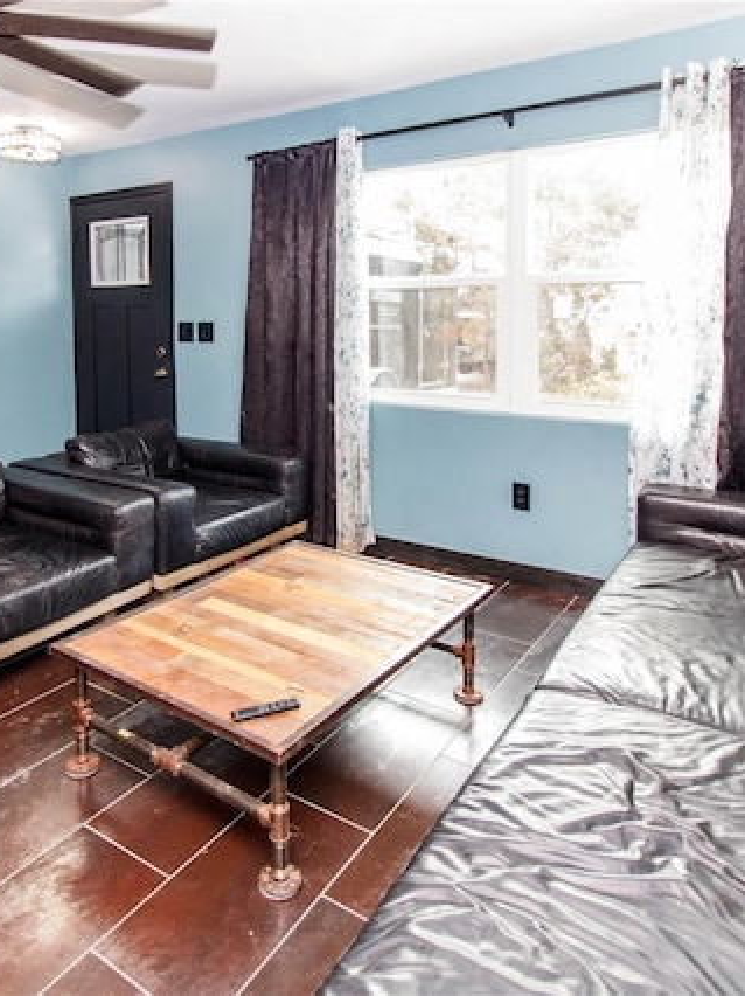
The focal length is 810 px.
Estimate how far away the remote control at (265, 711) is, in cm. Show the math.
Opposite edges: (230, 717), (299, 701)
Real size across the view ≈ 16.9 cm
Size in the image = √((299 − 230)² + (717 − 701)²) = 71 px
Depth = focal length × real size / size in the image = 810 × 16.9 / 71 = 192.8 cm
